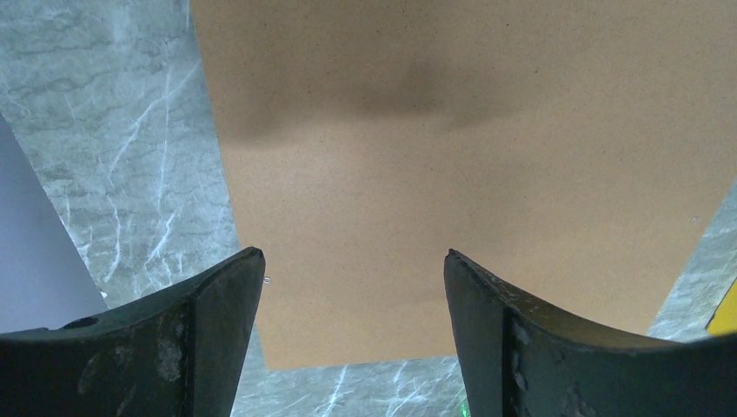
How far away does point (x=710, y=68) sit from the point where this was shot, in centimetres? 19.5 cm
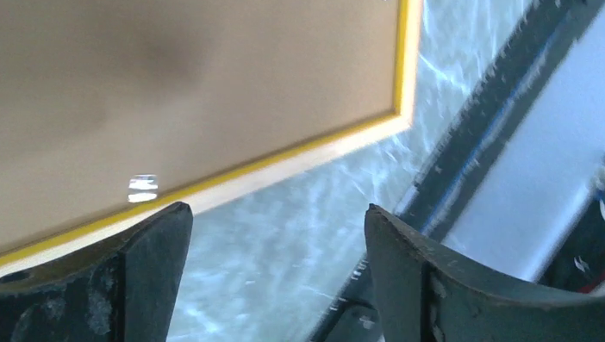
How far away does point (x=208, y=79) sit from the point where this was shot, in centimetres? 20.3 cm
